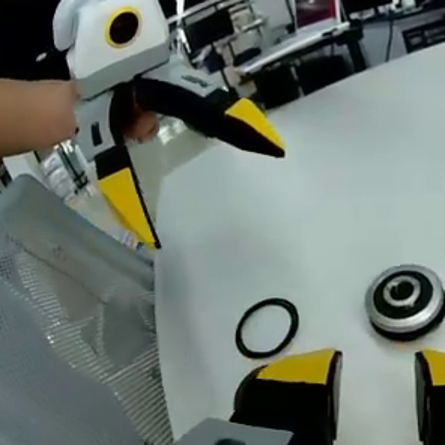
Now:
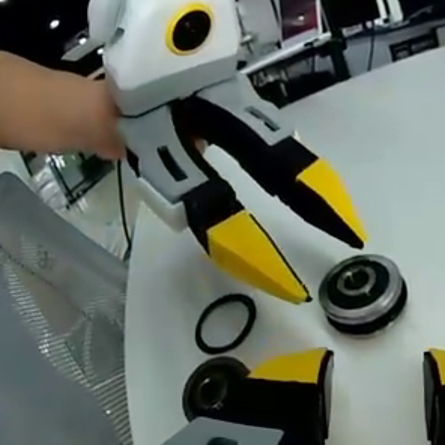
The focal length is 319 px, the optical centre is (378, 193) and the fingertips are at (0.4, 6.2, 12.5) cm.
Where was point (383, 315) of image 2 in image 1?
[427, 325]
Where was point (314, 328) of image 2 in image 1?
[362, 335]
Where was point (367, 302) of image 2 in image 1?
[412, 313]
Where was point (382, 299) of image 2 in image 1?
[426, 310]
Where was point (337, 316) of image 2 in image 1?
[382, 324]
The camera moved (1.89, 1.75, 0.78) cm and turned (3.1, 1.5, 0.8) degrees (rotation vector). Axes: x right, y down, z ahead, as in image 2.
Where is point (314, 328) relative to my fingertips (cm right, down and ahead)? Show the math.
Match in image 1: (362, 335)
Lens distortion: too large to triangulate
Depth by eye: about 15.3 cm
Right of the camera: about -3.3 cm
Down from the camera: about 7.0 cm
From the fingertips = (right, down, depth) - fingertips = (-3.3, 7.0, 15.3) - (0.4, 6.2, 12.5) = (-3.7, 0.8, 2.8) cm
Would the fingertips close on that exact spot? no
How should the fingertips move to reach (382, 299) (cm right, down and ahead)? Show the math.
Match in image 1: (426, 310)
Lens distortion: too large to triangulate
Depth by eye: about 13.7 cm
Right of the camera: about 0.2 cm
Down from the camera: about 4.8 cm
From the fingertips = (right, down, depth) - fingertips = (0.2, 4.8, 13.7) - (0.4, 6.2, 12.5) = (-0.2, -1.4, 1.2) cm
Would the fingertips close on that exact spot? maybe
